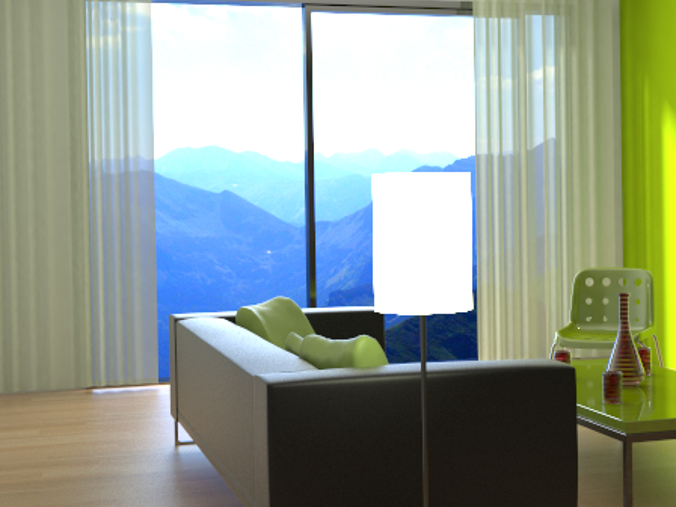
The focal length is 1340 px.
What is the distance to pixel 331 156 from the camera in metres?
15.1

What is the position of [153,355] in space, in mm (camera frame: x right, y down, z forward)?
(-1134, 627, 8463)

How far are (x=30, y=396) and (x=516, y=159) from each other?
11.4ft

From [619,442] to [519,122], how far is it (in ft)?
10.9

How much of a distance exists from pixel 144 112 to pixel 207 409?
3472 millimetres

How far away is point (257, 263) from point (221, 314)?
864 cm

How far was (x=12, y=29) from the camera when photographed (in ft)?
27.0

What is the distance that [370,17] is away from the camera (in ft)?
49.3

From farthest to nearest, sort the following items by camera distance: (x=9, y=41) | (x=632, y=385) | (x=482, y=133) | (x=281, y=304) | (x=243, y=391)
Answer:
(x=482, y=133) > (x=9, y=41) > (x=281, y=304) > (x=632, y=385) > (x=243, y=391)

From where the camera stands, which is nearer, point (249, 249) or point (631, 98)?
point (631, 98)

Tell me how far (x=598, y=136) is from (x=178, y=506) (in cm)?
489

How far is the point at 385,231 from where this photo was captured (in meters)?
3.78

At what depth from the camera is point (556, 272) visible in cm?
907

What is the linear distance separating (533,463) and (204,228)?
35.7 ft

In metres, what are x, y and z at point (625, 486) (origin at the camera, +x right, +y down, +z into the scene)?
(1.04, 0.85, 4.80)

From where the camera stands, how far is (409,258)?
3745 millimetres

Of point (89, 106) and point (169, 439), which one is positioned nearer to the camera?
point (169, 439)

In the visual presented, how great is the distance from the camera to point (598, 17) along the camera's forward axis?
910 cm

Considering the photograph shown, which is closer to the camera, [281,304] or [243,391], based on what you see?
[243,391]

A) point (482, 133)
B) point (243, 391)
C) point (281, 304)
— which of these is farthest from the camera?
point (482, 133)

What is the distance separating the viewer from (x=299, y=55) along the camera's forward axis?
1501 centimetres

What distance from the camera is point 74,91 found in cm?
832

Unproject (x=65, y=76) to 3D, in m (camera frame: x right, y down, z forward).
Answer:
(-1.64, -1.08, 8.27)
